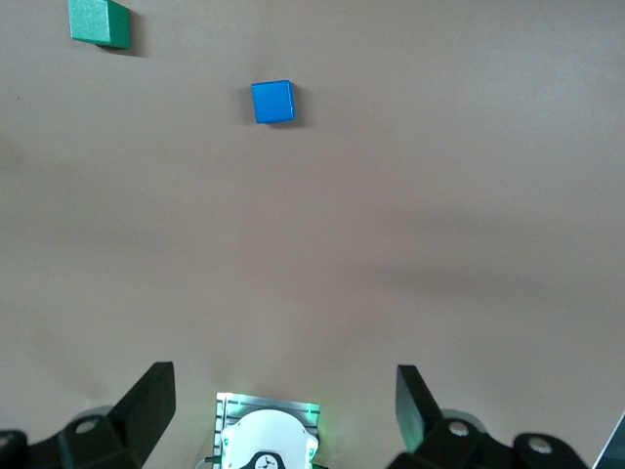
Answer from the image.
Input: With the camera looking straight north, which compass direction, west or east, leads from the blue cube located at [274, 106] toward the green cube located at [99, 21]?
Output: West
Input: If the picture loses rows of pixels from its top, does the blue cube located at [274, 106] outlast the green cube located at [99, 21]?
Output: Yes
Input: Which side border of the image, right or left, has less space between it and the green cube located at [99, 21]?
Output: Left
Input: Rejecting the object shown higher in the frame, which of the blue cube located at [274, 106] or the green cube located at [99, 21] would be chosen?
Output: The blue cube
